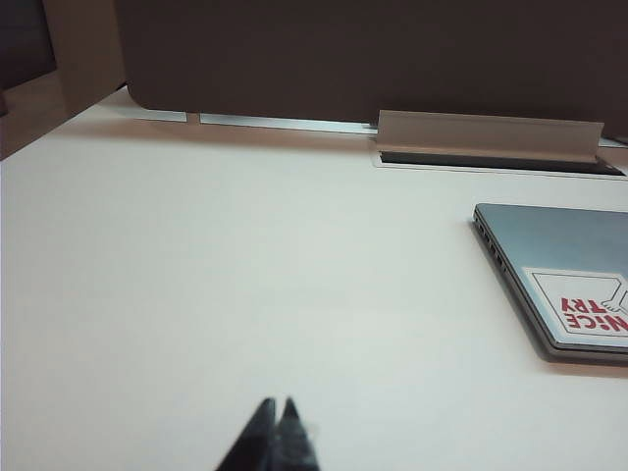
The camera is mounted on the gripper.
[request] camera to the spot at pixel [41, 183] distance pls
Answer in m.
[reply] 0.551 m
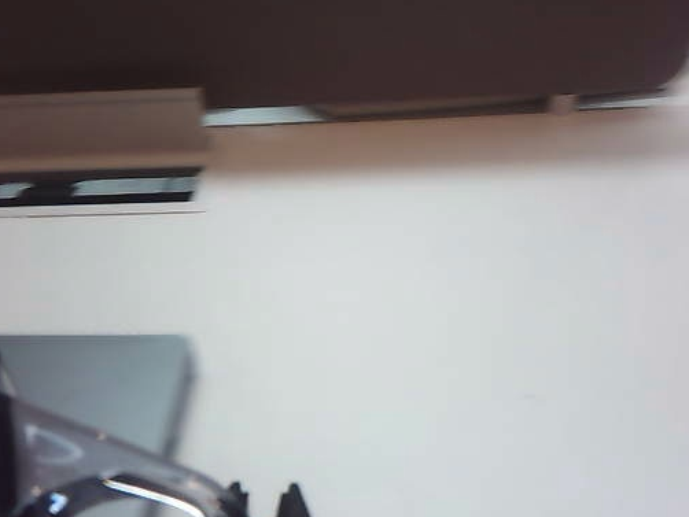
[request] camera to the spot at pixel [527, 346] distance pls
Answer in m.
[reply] 0.338 m
